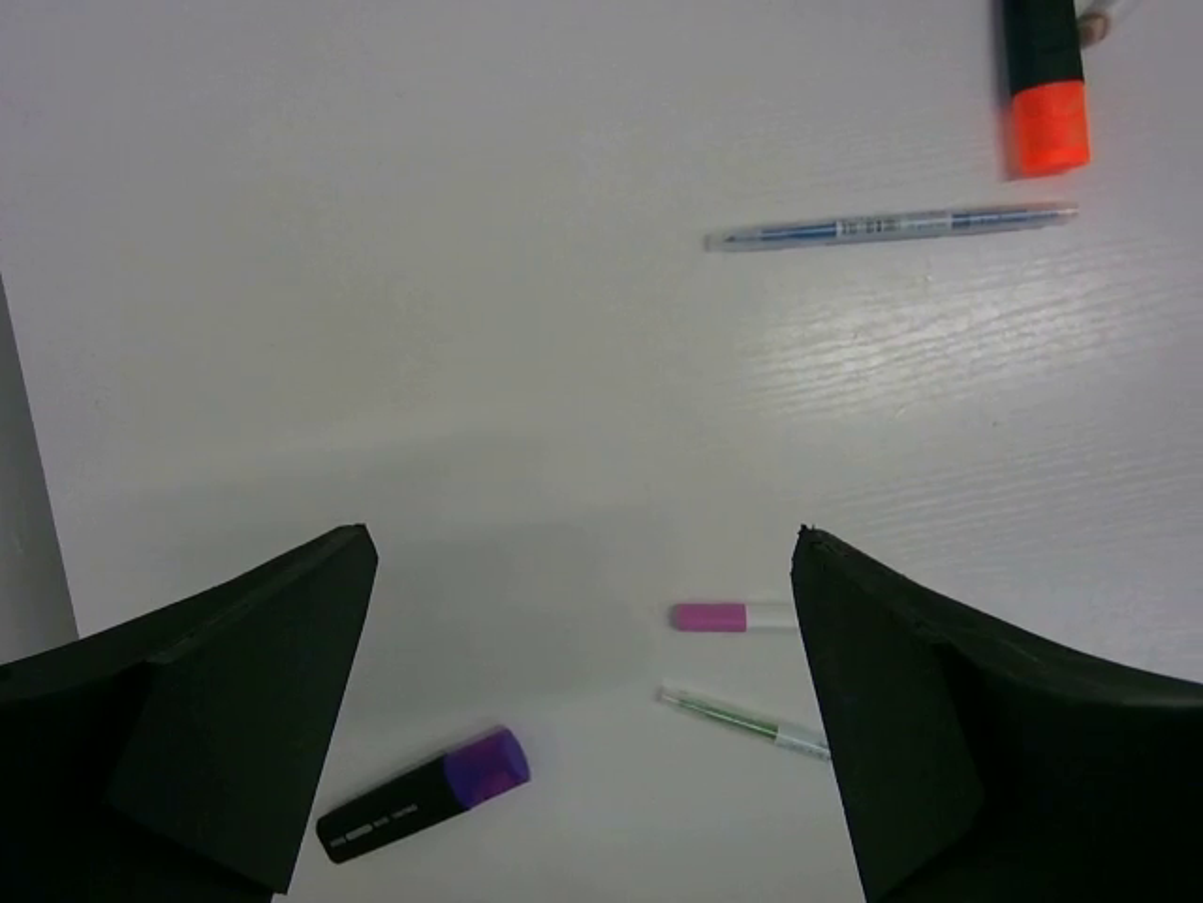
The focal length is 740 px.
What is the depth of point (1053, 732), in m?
0.062
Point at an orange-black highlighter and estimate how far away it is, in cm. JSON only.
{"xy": [1044, 85], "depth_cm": 29.6}
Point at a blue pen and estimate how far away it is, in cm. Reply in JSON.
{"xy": [888, 226], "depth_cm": 31.6}
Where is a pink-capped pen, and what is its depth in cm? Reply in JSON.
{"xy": [734, 614], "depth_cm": 32.6}
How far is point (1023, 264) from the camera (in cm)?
31.3
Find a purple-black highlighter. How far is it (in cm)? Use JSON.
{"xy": [423, 796], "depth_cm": 33.2}
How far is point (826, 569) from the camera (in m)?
0.125
